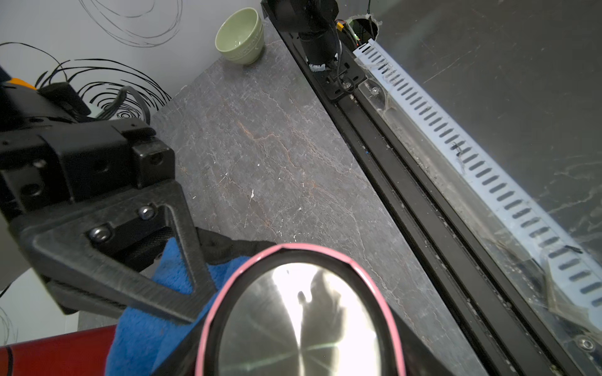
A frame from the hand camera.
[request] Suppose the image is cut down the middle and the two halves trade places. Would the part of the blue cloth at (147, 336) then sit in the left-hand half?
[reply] no
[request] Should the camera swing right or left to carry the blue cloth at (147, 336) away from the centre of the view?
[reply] right
